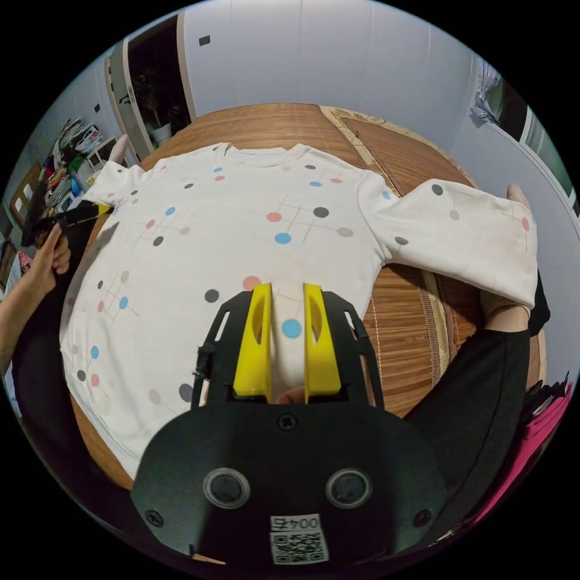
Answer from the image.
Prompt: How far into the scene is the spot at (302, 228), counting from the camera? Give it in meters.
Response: Close to 0.234 m.

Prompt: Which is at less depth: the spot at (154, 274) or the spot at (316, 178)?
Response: Pretty sure it's the spot at (154, 274).

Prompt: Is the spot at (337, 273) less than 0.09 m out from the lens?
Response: no

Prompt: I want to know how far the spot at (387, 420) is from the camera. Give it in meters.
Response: The spot at (387, 420) sits about 0.043 m away.

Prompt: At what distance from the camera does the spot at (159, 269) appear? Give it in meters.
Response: That's 0.209 m.

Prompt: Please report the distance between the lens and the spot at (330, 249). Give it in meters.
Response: Roughly 0.219 m from the viewpoint.

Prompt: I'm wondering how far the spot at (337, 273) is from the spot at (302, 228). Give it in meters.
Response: Looks like 0.085 m.

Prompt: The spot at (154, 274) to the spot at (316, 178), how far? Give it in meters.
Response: That's roughly 0.333 m.

